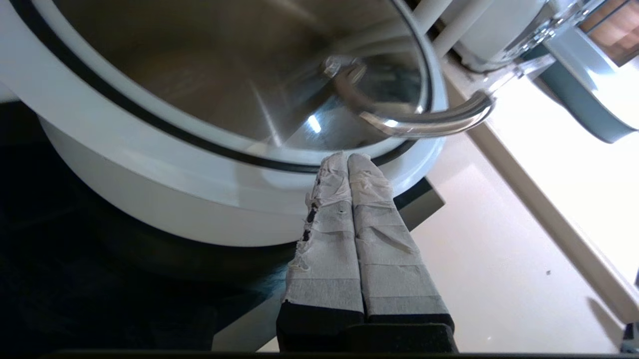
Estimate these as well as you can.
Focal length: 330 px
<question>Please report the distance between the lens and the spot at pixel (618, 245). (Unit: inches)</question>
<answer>20.9 in.</answer>
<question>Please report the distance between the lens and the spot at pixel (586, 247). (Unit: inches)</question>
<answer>17.5 in.</answer>
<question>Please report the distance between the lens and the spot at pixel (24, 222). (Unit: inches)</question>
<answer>8.9 in.</answer>
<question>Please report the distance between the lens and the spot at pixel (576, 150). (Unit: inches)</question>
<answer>25.5 in.</answer>
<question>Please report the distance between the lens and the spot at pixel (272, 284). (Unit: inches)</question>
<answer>10.9 in.</answer>
